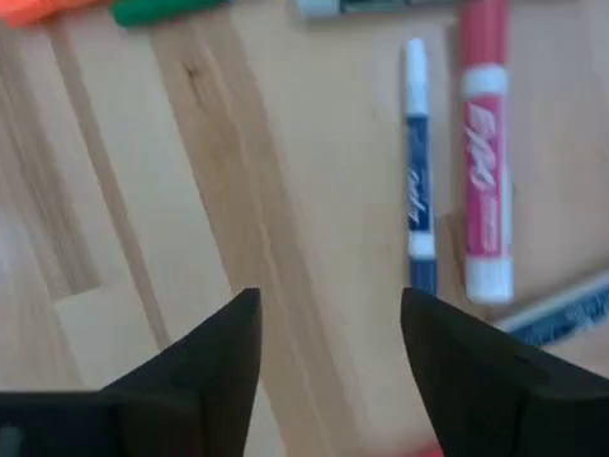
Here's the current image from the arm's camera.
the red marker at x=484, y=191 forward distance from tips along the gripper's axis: 6.3 centimetres
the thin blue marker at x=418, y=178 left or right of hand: right
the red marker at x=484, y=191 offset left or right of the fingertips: right: 6.6 centimetres
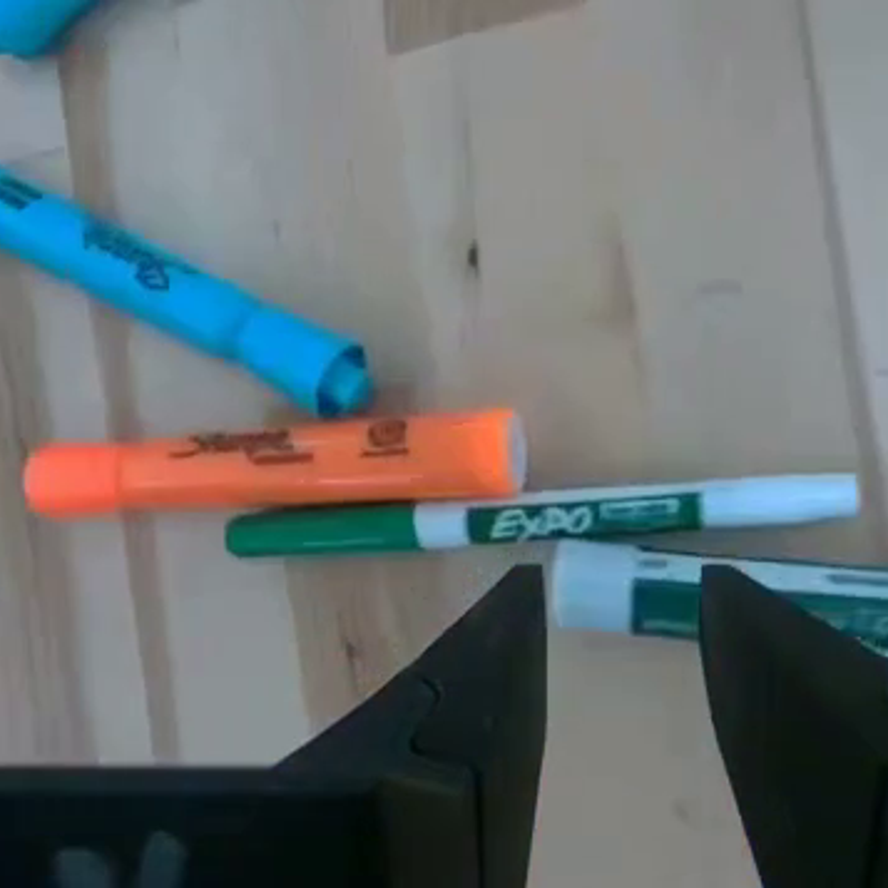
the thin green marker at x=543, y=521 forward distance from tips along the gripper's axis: 5.5 centimetres
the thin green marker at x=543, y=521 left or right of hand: left
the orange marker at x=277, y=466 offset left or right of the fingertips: left: 6.8 centimetres
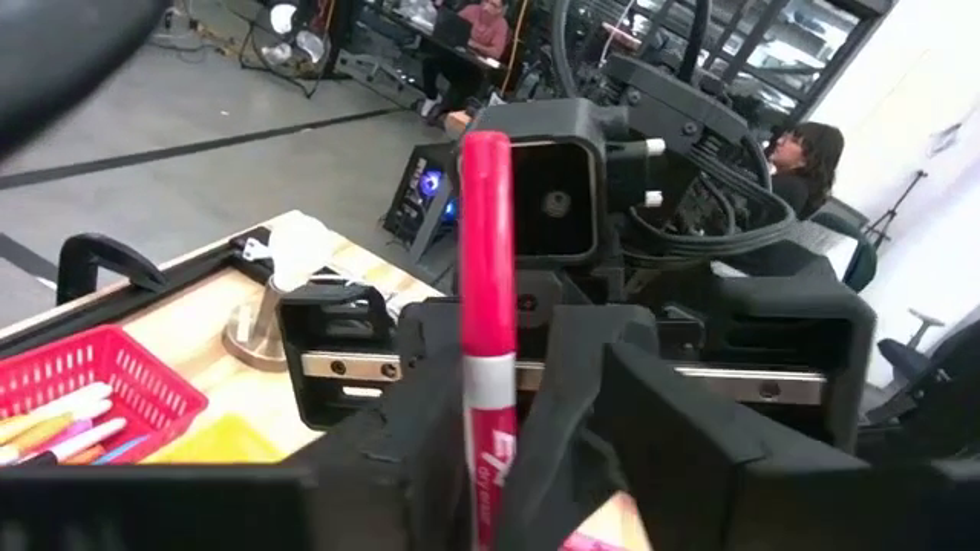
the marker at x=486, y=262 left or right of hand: left
